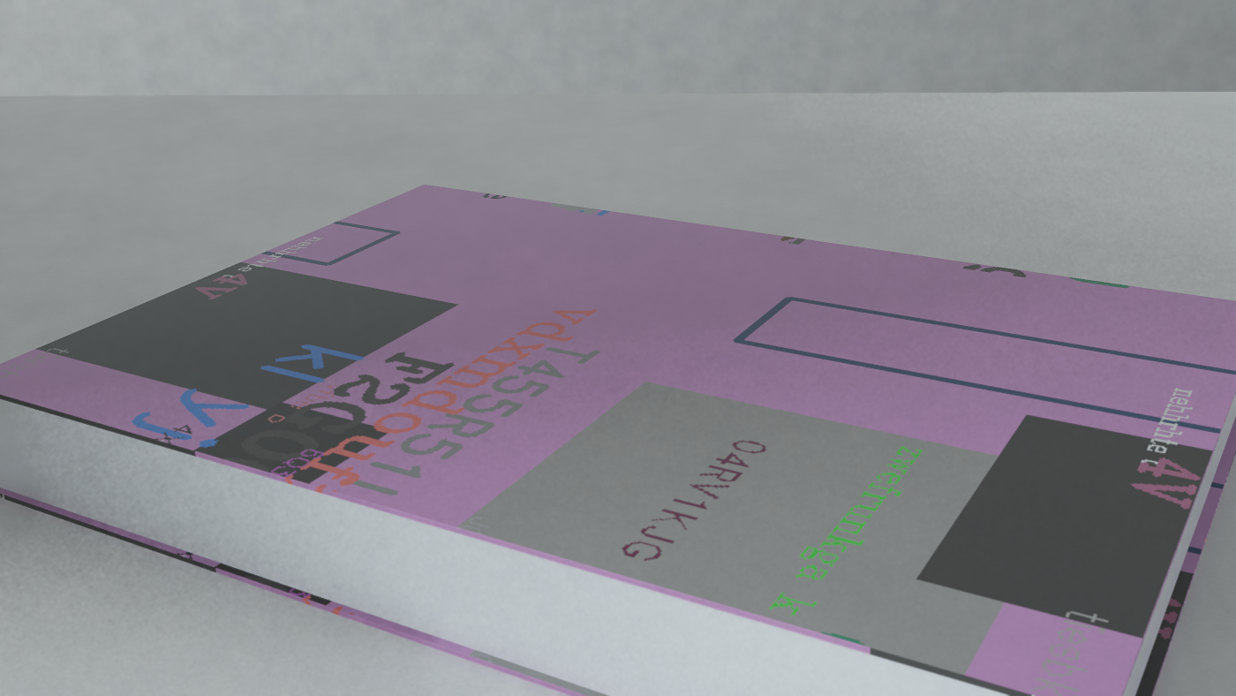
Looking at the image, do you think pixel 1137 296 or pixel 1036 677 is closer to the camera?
pixel 1036 677

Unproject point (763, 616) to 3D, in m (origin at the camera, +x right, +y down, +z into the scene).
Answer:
(0.018, 0.033, 0.168)

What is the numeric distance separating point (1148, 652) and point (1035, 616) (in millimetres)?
35

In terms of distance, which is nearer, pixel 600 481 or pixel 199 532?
pixel 600 481

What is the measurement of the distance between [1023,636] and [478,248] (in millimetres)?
170

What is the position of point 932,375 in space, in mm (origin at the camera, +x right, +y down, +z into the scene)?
(54, 5, 231)

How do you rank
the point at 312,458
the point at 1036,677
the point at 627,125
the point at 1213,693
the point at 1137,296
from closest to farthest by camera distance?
the point at 1036,677, the point at 1213,693, the point at 312,458, the point at 1137,296, the point at 627,125

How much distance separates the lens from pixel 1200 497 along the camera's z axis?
8.72 inches

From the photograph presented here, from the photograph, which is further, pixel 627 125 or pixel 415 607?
pixel 627 125

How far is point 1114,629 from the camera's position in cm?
16.3

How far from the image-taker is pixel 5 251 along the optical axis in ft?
1.258

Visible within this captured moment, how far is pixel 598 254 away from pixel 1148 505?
138 millimetres

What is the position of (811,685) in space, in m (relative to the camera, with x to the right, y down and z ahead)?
(0.024, 0.042, 0.169)

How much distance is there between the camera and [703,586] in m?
0.174

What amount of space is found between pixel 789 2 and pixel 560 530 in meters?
3.252

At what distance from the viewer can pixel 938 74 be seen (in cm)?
339.2

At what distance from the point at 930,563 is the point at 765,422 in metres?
0.046

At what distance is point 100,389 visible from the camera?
0.237 metres

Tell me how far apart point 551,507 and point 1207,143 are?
0.336 m

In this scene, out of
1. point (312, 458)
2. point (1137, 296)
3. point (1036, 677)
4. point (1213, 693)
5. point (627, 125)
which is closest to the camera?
point (1036, 677)

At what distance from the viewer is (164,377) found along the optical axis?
0.241 metres

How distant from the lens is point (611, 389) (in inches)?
9.06

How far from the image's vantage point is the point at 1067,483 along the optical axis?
19.5cm
